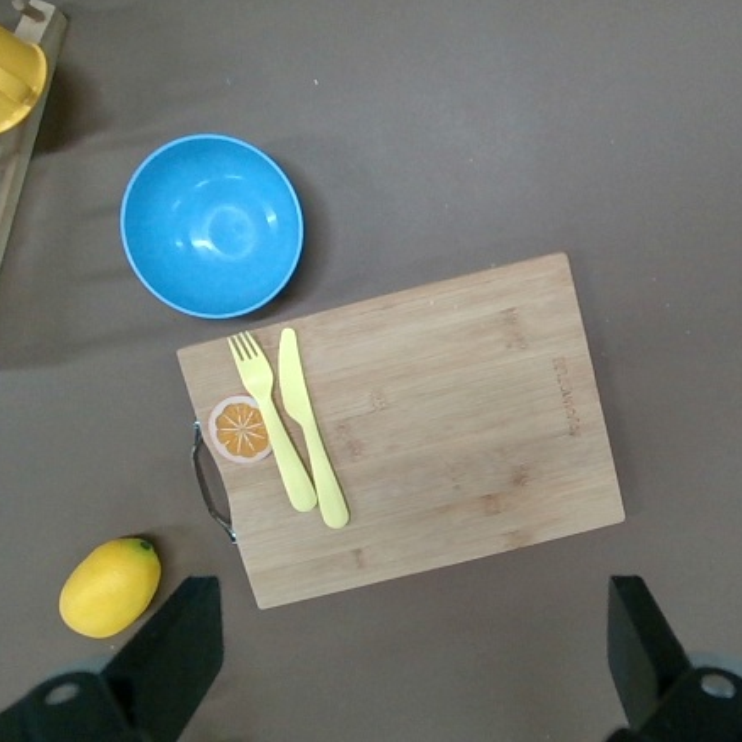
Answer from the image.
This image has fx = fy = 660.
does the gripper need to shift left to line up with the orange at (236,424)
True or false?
true

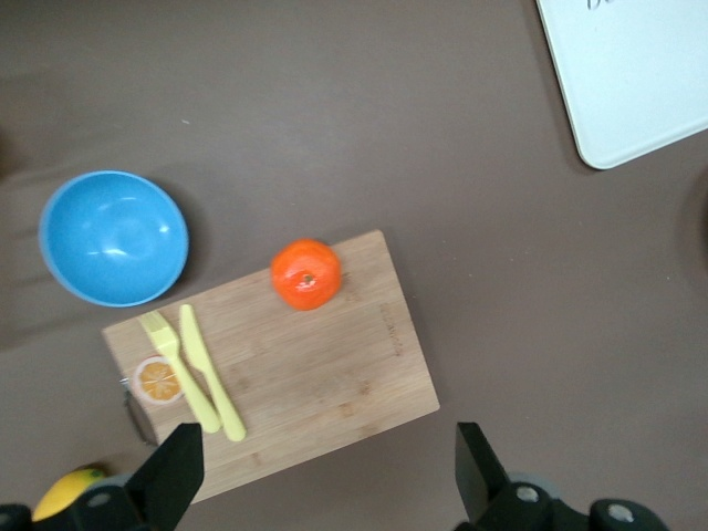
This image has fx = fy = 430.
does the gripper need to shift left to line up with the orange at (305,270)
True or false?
true

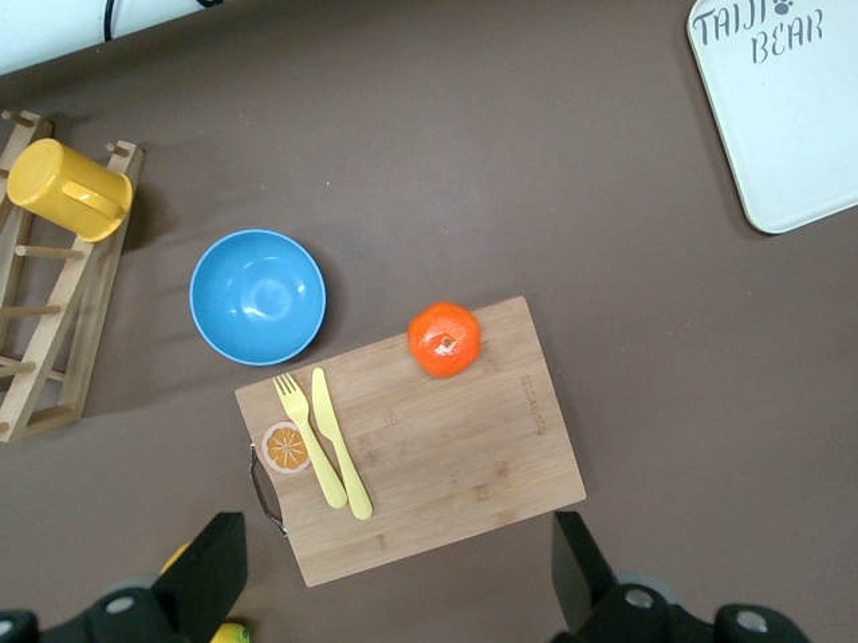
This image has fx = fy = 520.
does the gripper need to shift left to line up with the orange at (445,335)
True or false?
false

